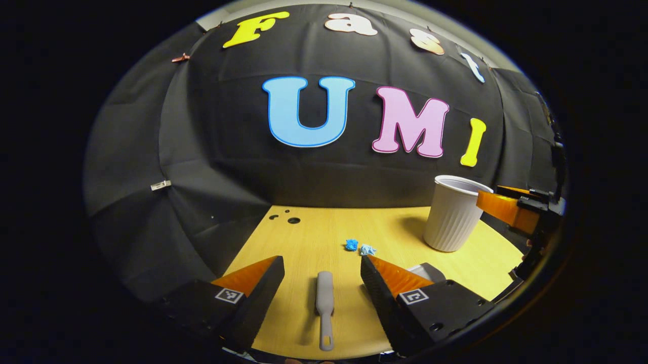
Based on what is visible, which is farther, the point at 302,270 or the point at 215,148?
the point at 215,148

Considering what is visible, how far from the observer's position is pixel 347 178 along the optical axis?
640 millimetres

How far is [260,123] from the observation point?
0.522m

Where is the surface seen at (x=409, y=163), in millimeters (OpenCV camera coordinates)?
(362, -106, 603)

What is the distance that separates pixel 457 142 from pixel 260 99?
87.3 centimetres

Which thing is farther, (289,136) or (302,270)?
(289,136)

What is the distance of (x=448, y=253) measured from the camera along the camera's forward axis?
374 millimetres

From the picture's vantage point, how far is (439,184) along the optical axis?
0.404 metres

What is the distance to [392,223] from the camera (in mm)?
596

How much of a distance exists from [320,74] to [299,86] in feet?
0.311

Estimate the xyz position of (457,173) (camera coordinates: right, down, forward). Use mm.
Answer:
(678, -67, 610)

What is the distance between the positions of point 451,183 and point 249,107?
0.817 meters

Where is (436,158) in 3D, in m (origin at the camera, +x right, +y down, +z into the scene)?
(0.504, -0.133, 0.587)

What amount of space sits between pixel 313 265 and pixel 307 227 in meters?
0.209

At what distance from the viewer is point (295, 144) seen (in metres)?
0.561

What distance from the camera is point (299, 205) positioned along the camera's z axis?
2.348ft

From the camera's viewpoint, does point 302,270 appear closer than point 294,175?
Yes

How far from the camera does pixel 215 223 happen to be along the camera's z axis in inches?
24.31

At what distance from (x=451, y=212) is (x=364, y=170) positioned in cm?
37.5

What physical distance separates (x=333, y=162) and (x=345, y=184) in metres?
0.117

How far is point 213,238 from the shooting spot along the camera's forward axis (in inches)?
24.05
